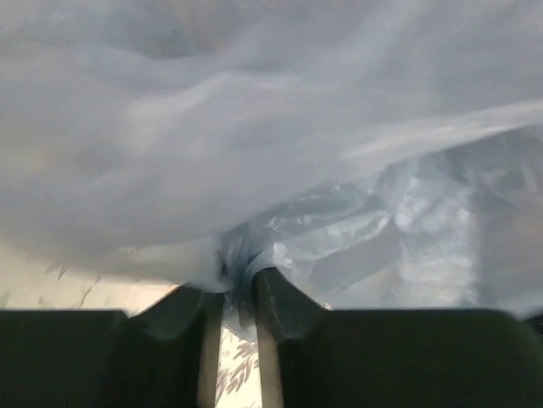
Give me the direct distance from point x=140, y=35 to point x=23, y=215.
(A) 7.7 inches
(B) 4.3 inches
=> B
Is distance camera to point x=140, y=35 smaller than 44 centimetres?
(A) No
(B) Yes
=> B
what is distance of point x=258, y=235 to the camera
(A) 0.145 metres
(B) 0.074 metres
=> A
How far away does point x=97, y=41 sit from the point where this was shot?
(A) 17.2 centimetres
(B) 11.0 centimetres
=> A
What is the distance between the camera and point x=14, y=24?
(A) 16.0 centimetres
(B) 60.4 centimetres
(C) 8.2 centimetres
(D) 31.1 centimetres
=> A
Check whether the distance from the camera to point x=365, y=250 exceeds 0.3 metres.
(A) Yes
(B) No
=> B
